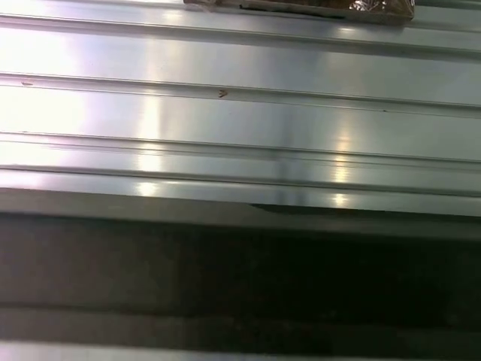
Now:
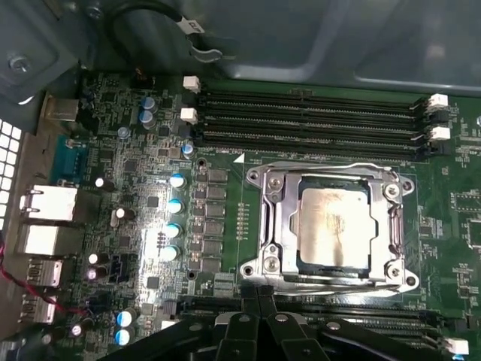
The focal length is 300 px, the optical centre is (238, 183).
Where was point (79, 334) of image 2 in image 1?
out of view
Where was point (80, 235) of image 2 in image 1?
out of view
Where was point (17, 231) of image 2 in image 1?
out of view
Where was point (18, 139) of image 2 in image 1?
out of view
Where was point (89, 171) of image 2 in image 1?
out of view
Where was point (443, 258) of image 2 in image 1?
out of view
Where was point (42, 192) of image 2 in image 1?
out of view
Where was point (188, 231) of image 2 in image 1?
out of view
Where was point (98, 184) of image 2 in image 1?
out of view
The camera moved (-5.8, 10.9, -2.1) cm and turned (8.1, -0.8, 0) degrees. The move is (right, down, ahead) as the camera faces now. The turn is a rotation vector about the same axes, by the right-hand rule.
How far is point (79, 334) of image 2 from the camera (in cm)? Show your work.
In image 1: out of view, so can't triangulate
Depth by eye ≈ 15.3 cm
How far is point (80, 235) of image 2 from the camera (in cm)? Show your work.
In image 1: out of view, so can't triangulate
Depth by eye ≈ 16.6 cm
